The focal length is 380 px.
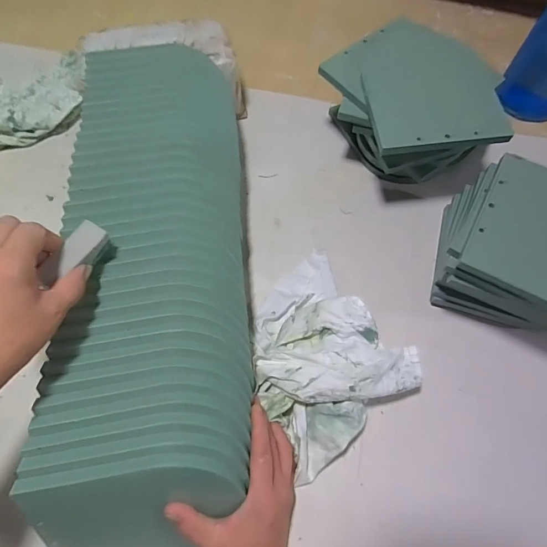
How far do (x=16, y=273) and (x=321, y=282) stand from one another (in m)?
0.315

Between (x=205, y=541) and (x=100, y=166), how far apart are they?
0.380m

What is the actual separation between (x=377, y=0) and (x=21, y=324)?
2.643 feet

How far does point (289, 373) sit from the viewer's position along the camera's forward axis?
0.389m

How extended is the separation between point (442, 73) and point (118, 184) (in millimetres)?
406

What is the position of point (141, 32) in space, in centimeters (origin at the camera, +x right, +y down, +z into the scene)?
(-18.6, -33.8, 53.2)

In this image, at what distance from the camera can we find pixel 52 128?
0.570m

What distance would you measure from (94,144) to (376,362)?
0.390 meters

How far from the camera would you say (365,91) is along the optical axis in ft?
1.480

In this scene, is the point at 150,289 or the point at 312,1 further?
the point at 312,1

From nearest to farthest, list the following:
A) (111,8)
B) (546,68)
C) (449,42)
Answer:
(449,42) < (546,68) < (111,8)

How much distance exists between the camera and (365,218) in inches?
20.57

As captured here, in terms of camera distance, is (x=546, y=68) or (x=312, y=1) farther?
(x=312, y=1)

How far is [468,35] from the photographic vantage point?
69.6 centimetres

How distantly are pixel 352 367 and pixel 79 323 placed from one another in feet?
0.880

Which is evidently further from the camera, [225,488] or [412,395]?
[412,395]

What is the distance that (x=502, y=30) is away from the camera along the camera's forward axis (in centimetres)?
68.5

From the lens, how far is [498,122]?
0.420 meters

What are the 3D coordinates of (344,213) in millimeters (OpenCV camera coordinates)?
(99, -83, 528)

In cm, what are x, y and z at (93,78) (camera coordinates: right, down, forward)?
(-22.1, -24.0, 46.4)

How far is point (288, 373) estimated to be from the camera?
1.275 feet

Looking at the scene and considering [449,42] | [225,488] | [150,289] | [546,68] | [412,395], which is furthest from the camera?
[546,68]

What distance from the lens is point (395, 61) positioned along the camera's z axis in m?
0.471
